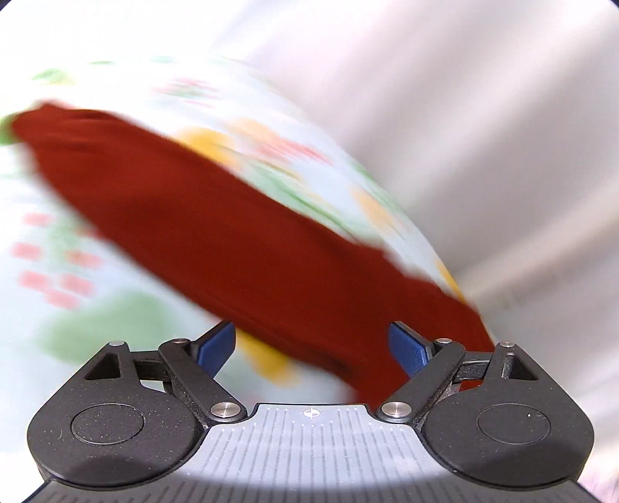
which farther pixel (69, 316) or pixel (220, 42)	Pixel (220, 42)
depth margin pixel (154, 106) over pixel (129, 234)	82 mm
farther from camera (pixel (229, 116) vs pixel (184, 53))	Pixel (184, 53)
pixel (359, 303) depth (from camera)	258 mm
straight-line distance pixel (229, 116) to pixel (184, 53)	211 mm
